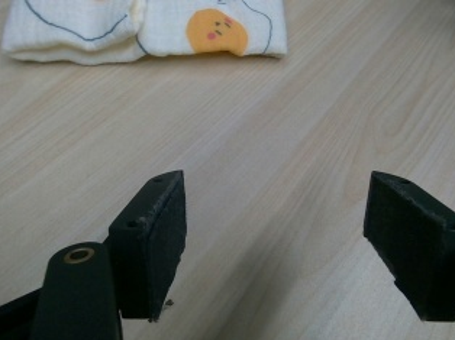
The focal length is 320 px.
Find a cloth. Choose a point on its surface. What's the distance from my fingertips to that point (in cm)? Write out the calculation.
Where the fingertips would meet: pixel (276, 194), depth ≈ 11.4 cm
Cloth: pixel (83, 32), depth ≈ 16.4 cm
Forward = object depth − fingertip depth = 16.4 − 11.4 = 5.0 cm
Right of the fingertips ≈ -9.7 cm
Down from the fingertips ≈ -8.2 cm
Distance = √(forward² + right² + down²) = √(5.0² + (-9.7)² + (-8.2)²) = 13.7 cm
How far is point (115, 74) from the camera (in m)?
0.173
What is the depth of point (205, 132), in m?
0.163
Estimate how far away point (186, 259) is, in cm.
13.3
